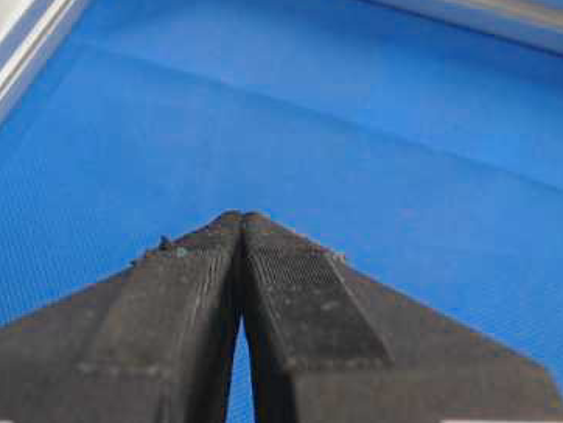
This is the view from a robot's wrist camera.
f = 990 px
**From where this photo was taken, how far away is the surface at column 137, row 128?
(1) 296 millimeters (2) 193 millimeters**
(1) 296 millimeters

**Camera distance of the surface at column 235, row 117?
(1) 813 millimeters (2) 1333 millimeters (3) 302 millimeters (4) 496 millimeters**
(3) 302 millimeters

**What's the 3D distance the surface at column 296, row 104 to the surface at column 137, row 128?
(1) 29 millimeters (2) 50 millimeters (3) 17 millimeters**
(2) 50 millimeters

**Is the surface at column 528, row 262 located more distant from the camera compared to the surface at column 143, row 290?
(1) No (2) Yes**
(2) Yes

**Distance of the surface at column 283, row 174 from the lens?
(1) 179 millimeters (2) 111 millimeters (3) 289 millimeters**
(3) 289 millimeters

